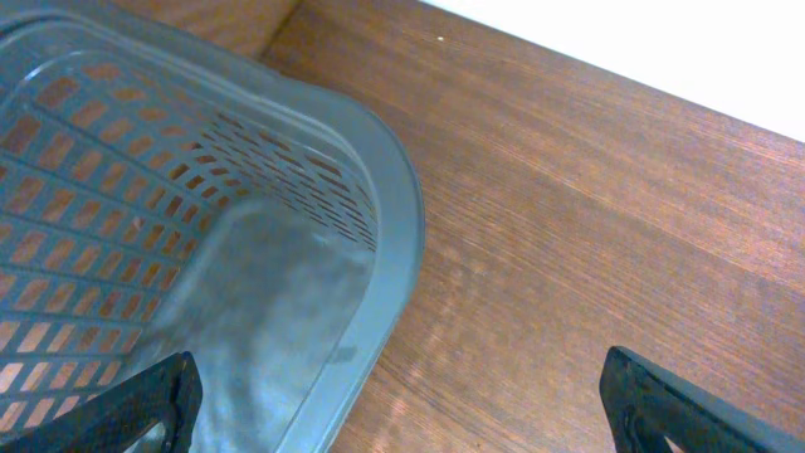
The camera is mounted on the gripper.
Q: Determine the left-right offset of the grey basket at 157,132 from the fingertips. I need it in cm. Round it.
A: left 21
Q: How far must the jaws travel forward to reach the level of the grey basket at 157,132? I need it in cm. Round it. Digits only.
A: 28
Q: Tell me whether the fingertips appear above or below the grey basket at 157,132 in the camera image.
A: below
